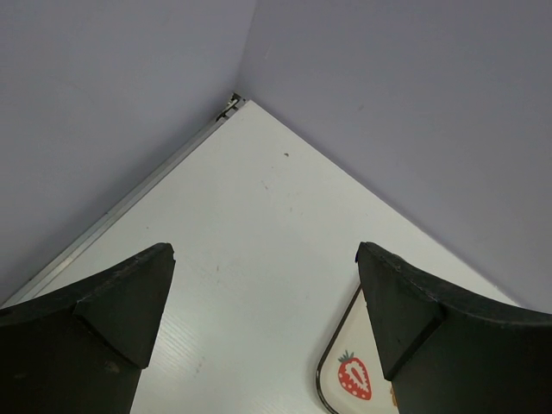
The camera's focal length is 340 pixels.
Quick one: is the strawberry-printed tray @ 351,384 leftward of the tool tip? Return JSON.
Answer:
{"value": false}
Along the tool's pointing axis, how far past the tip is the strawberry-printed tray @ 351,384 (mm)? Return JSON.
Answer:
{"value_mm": 25}
